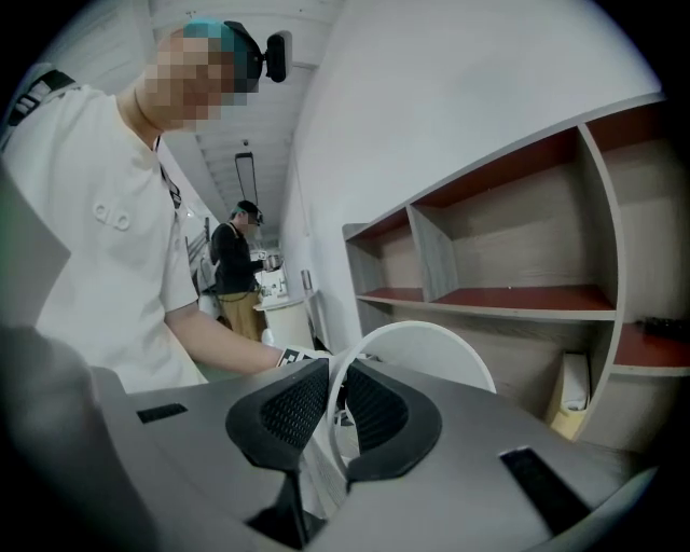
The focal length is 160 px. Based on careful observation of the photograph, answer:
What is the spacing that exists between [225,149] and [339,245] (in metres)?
2.306

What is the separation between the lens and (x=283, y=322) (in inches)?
43.63

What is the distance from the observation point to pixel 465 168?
0.642ft

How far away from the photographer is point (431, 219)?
1.106 ft

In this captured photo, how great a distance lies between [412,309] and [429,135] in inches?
21.39

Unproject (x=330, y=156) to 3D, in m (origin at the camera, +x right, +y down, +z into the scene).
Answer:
(-0.090, -0.780, 0.913)

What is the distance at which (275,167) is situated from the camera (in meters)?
2.316

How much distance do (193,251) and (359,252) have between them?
5881 mm

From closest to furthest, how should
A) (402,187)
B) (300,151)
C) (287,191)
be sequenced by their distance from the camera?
(402,187), (300,151), (287,191)

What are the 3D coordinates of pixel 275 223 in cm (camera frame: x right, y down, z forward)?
(-194.5, -151.7, 428.4)

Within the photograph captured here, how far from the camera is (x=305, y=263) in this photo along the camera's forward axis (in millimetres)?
1961

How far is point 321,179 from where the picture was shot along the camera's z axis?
1.097 meters

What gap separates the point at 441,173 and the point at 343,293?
891 mm

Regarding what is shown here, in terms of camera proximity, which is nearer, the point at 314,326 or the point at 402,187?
the point at 402,187

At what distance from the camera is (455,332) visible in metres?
0.392

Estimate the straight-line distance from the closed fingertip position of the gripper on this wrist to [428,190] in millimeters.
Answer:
323

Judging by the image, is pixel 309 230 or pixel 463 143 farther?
pixel 309 230

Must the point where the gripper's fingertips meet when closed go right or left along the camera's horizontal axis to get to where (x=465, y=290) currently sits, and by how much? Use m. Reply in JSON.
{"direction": "right", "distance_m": 0.290}

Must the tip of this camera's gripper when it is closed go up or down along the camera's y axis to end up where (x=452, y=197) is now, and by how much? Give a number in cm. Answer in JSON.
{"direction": "up", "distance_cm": 22.6}

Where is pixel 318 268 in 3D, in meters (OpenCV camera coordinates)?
(-0.246, -0.080, 1.539)

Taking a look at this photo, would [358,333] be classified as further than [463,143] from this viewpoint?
Yes

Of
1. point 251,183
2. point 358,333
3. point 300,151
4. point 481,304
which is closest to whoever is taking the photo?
point 481,304

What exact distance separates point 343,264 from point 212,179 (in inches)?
113.85

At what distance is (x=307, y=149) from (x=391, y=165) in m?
1.248

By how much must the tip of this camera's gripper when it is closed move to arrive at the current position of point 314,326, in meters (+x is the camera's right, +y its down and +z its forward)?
(-0.421, 0.642, 2.140)

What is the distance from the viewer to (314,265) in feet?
5.409

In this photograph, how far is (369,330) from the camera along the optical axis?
629mm
